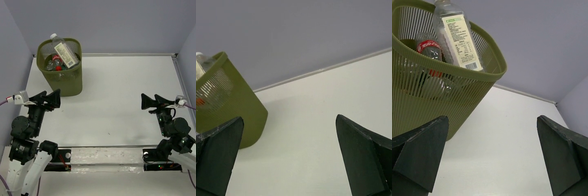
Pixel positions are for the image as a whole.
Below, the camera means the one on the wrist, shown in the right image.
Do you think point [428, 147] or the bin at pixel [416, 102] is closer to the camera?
Point [428, 147]

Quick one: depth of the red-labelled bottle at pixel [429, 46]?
39.0 cm

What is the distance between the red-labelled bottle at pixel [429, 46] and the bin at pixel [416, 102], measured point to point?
14.4 cm

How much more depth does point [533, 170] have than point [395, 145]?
50.3 cm

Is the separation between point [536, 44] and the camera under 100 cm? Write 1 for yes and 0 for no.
1

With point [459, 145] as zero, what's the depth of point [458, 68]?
-24.2 cm

